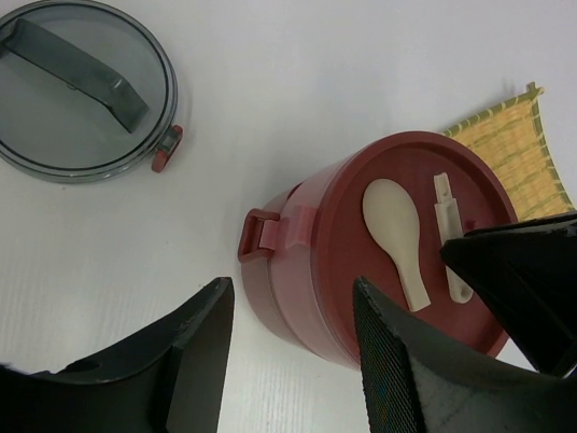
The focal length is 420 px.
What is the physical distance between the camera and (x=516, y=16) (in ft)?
1.76

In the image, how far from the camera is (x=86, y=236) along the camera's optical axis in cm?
32.0

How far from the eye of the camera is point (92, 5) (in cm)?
32.5

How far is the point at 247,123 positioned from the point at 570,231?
0.28 meters

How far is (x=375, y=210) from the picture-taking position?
0.23 m

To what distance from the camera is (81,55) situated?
0.918 ft

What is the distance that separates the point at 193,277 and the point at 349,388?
17.8cm

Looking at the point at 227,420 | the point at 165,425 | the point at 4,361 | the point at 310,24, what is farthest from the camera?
the point at 310,24

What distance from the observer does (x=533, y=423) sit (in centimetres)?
4.2

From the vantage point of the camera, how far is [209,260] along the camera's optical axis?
0.35 meters

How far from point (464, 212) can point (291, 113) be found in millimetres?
200

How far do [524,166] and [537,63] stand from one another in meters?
0.15

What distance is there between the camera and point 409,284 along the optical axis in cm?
23.0

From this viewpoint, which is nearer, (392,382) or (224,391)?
(392,382)

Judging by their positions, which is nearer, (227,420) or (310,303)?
(310,303)

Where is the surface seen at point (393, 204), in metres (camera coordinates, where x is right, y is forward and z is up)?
(0.057, 0.231, 0.007)

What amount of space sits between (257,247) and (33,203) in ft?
0.58

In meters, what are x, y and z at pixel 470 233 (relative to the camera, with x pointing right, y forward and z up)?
(0.100, 0.229, -0.009)

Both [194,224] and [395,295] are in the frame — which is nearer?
[395,295]

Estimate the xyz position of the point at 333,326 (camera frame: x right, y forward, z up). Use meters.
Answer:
(0.022, 0.207, -0.055)

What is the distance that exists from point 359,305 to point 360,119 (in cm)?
32.2

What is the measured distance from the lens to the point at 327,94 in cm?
41.8

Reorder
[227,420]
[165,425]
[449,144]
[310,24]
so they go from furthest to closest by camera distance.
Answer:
[310,24] > [227,420] > [449,144] > [165,425]
